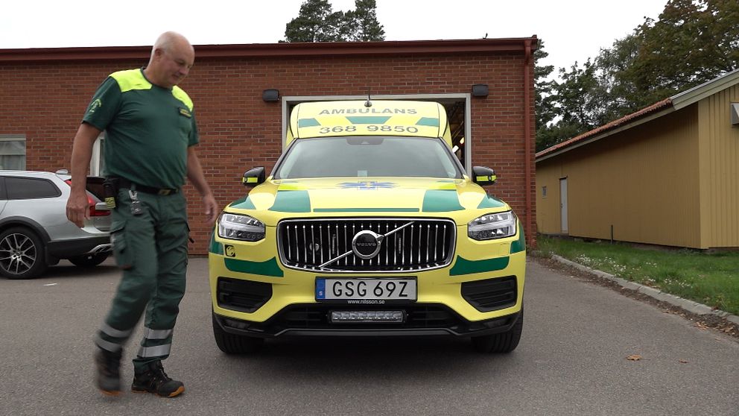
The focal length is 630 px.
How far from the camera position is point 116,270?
984 cm

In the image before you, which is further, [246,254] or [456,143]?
[456,143]

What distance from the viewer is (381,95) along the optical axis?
39.5ft

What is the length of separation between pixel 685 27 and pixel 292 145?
104ft

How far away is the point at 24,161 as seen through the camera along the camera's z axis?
12.5 metres

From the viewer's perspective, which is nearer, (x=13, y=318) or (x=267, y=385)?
(x=267, y=385)

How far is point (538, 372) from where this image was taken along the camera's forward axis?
3.96m

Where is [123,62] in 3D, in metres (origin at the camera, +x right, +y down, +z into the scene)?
(-4.84, -2.86, 12.35)

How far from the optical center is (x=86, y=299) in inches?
270

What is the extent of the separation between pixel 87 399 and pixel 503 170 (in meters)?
9.56

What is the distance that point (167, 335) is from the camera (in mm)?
3516

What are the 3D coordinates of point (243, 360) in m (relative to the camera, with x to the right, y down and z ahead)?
(-0.85, 1.03, 4.24)

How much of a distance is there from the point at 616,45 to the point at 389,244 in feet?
186

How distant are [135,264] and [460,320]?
1802mm

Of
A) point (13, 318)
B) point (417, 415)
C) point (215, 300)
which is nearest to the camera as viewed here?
point (417, 415)

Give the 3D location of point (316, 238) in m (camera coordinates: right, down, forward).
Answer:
(-0.30, 0.18, 3.62)

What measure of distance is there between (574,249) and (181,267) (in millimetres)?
10890

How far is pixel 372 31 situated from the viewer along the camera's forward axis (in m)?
51.0

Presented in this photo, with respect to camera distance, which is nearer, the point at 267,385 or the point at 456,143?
the point at 267,385

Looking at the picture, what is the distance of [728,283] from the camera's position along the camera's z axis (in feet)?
23.8

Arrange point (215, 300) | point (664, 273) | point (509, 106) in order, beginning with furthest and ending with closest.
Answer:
1. point (509, 106)
2. point (664, 273)
3. point (215, 300)

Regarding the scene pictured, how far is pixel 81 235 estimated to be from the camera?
28.6 feet

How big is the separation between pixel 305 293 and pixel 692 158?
1206 centimetres
